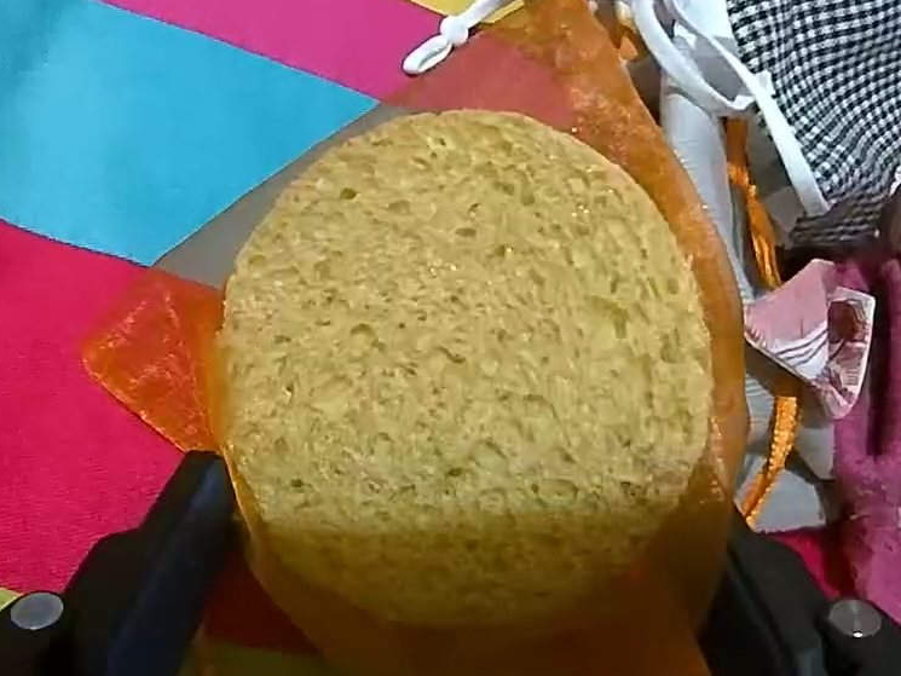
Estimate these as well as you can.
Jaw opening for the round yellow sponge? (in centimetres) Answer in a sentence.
The true width of the round yellow sponge is 6.6 cm.
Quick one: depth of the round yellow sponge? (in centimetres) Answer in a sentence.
The round yellow sponge appears at a camera distance of 9.4 cm.
